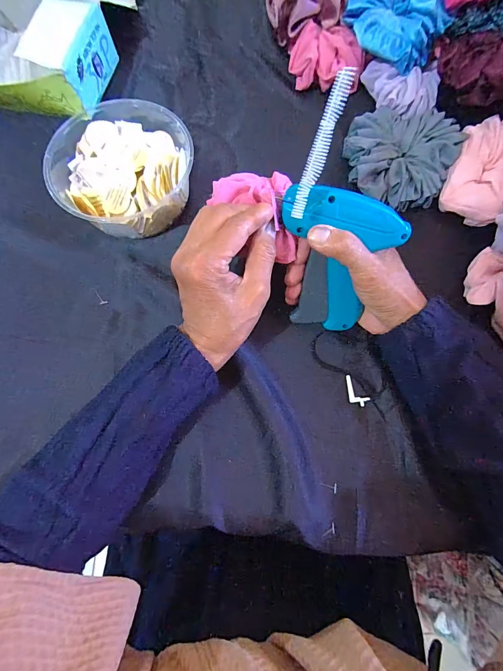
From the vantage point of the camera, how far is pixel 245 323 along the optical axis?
260 mm

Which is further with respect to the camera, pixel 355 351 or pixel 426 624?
pixel 426 624

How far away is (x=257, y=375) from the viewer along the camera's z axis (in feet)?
1.052

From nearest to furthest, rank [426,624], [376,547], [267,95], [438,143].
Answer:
[376,547] → [438,143] → [267,95] → [426,624]

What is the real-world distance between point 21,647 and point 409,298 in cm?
34.1

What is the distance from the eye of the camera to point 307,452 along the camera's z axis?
30.4 cm

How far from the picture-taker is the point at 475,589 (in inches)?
21.47

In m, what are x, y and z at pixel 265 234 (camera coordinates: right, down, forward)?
(0.011, -0.079, 0.261)

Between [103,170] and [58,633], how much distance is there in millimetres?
388

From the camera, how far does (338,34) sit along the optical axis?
1.284 feet

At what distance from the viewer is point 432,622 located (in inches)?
25.51

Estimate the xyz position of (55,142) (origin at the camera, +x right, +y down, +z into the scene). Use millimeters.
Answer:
(-197, -194, 338)

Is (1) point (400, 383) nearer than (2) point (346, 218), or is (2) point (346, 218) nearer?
(2) point (346, 218)

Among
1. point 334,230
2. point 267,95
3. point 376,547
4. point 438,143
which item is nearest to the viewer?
point 334,230

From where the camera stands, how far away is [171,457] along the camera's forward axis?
1.012 ft

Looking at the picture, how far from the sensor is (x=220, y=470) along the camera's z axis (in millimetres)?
302

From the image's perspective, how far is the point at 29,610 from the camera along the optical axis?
0.673 ft

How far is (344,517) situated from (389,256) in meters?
0.225

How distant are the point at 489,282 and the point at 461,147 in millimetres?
151

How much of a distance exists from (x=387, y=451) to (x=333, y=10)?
1.604 feet

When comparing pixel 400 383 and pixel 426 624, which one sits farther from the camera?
pixel 426 624

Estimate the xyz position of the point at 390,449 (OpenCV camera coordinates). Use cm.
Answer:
(12.6, 10.3, 30.4)

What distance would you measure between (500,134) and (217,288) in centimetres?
35.1
